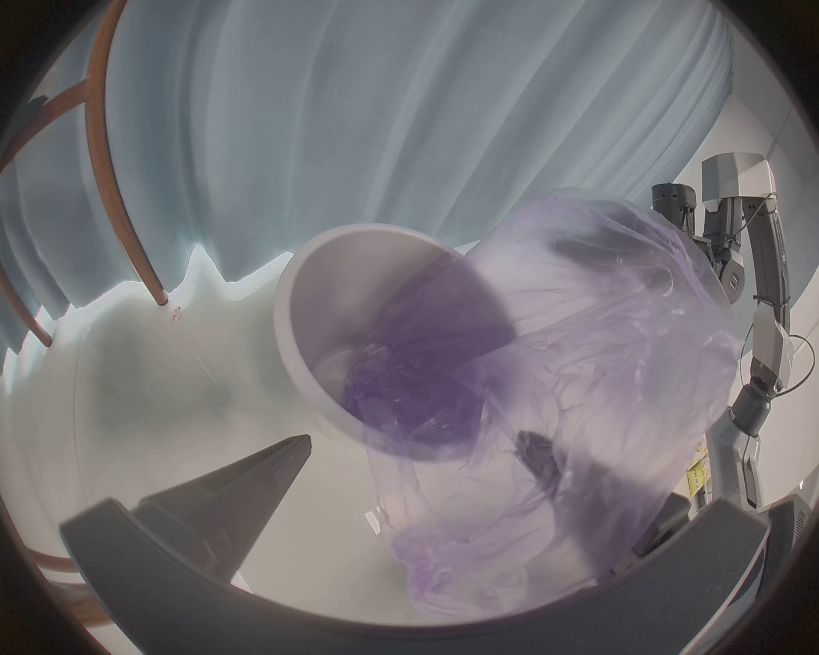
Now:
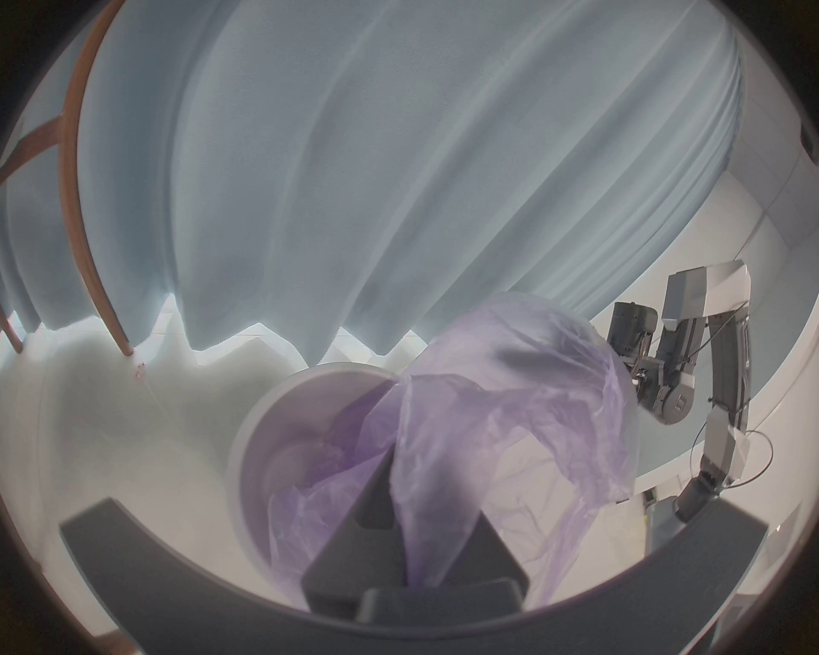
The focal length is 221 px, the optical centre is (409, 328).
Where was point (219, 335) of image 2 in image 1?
[250, 264]
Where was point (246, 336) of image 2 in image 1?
[276, 266]
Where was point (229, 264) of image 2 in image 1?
[254, 183]
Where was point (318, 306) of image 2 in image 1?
[343, 211]
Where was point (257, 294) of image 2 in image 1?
[282, 219]
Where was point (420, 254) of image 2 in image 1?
[433, 153]
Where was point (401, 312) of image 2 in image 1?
[423, 216]
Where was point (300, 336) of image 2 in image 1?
hidden
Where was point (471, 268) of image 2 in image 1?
[484, 173]
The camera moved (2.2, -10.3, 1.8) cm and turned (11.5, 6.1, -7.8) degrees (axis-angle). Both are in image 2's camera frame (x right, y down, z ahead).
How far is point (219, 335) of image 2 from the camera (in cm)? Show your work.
In image 1: (250, 264)
Lens distortion: too large to triangulate
Depth ~ 31.5 cm
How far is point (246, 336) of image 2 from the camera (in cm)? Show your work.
In image 1: (276, 266)
Lens distortion: too large to triangulate
Depth ~ 39.5 cm
